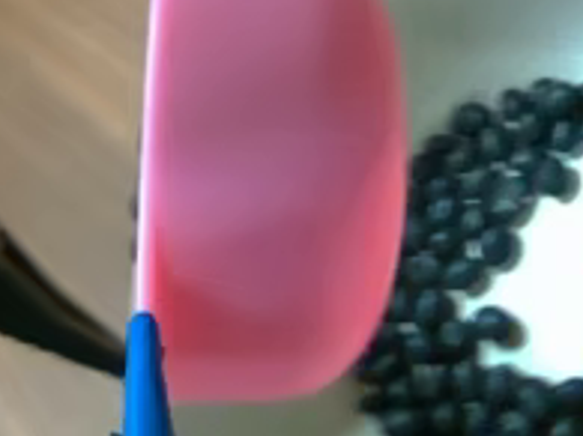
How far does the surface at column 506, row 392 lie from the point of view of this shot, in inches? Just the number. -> 9
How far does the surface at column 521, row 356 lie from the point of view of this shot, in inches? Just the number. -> 9
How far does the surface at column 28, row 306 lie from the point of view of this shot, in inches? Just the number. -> 10
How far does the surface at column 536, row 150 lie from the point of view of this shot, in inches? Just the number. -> 10
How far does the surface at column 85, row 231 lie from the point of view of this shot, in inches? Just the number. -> 18
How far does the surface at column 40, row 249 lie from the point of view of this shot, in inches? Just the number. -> 19
